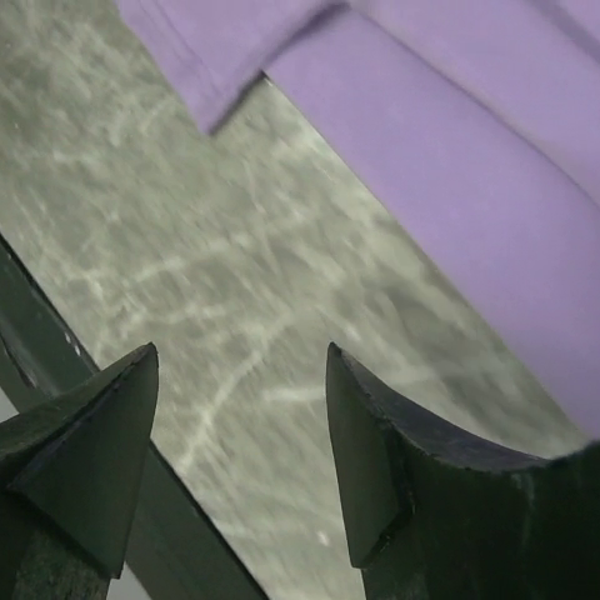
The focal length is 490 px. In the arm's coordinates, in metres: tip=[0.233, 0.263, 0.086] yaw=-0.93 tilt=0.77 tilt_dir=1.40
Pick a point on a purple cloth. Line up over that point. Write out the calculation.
Purple cloth: at (490, 118)
Spot straight below the gripper: (345, 291)
Error right in the picture ≈ 0.048 m
Error up in the picture ≈ 0.069 m
Picture right, in the arm's axes = (cos(yaw), sin(yaw)) = (cos(-0.93), sin(-0.93)) = (0.598, -0.802)
Picture up, in the arm's axes = (-sin(yaw), cos(yaw)) = (0.802, 0.598)
Move = error right * picture right + error up * picture up = 0.048 * (0.598, -0.802) + 0.069 * (0.802, 0.598) = (0.084, 0.003) m
New position = tip + move = (0.233, 0.263) + (0.084, 0.003) = (0.317, 0.266) m
Length of the move = sqrt(0.084^2 + 0.003^2) = 0.084 m
Already lined up (within 0.02 m)? 0.084 >= 0.02, so no
